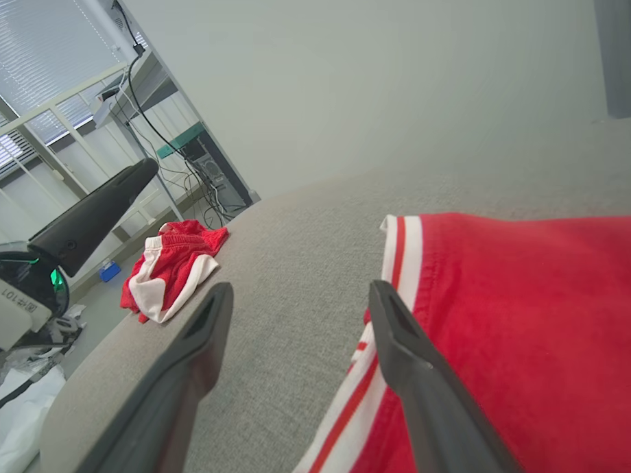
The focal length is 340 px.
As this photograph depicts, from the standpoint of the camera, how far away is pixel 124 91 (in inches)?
45.41

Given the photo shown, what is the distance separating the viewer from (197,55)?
86.6 centimetres

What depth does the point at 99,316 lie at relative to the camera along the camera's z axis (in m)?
1.75

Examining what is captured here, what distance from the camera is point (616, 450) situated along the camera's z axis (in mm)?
94

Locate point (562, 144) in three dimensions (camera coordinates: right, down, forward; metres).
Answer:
(0.185, -0.068, 0.264)

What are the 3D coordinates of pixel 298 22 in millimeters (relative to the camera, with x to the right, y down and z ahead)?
(-35, -409, 669)

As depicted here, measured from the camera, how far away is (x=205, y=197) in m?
1.75

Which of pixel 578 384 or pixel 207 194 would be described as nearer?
pixel 578 384

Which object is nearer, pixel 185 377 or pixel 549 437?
pixel 185 377

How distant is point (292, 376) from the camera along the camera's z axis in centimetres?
19.3

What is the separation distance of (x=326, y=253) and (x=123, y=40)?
124.5 cm

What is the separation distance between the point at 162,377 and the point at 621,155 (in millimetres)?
277

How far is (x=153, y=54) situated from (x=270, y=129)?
414 mm

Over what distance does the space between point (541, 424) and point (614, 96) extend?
558 millimetres

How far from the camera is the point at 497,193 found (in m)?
0.24

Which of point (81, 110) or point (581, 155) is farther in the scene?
point (81, 110)

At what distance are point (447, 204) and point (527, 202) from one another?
0.181 ft

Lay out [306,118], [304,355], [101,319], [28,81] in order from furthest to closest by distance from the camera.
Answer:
[28,81], [101,319], [306,118], [304,355]

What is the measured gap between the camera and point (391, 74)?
63.6 cm

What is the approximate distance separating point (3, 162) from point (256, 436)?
2.66 meters

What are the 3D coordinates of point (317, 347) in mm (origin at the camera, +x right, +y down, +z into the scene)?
(1, 67, 201)

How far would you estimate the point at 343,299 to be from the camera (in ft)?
0.74

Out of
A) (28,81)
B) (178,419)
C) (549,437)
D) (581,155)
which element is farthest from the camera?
(28,81)
